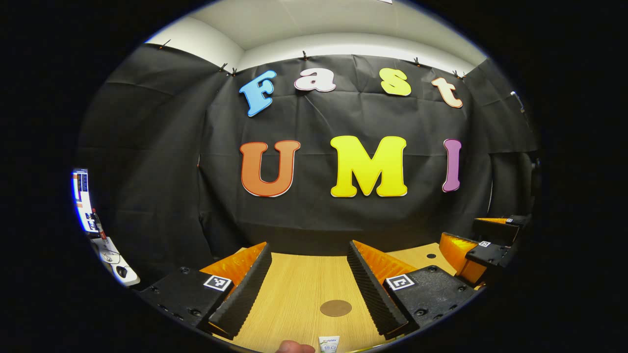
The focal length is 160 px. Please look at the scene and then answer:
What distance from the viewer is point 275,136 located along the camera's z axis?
26.23 inches

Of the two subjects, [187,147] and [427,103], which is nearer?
[187,147]

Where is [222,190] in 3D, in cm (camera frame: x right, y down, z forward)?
(-41.8, 4.4, 63.4)

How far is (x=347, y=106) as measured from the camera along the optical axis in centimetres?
65.6

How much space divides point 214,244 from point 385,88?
1317mm

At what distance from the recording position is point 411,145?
2.044ft

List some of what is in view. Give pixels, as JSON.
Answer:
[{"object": "white ceiling", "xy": [338, 19]}, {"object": "dark mouse", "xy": [122, 270]}, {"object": "lit screen", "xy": [81, 198]}]

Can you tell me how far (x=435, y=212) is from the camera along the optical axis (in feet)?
2.02

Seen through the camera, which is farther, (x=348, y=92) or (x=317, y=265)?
(x=348, y=92)

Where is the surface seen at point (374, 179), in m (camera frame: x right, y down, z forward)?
(0.258, -0.014, 0.639)

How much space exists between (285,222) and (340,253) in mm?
299

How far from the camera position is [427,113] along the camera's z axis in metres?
0.62

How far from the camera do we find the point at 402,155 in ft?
2.06

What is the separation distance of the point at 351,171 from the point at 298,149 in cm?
25.1

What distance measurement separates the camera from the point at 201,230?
601 millimetres

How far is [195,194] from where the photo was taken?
23.20 inches

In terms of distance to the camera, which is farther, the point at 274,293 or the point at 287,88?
the point at 287,88

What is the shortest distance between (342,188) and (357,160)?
150 millimetres
